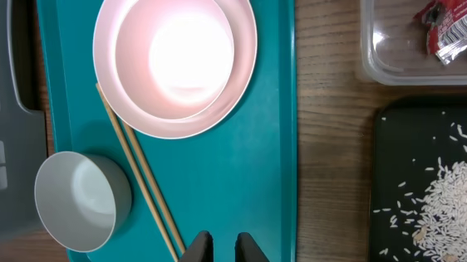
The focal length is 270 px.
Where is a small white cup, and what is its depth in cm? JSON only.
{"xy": [84, 197], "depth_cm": 36.1}
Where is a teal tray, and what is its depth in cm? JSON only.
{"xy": [226, 169], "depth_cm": 30.0}
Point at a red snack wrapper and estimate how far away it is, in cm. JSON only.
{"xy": [456, 19], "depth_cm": 20.8}
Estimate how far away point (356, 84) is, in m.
0.253
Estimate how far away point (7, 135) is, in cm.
32.6
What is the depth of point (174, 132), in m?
0.290
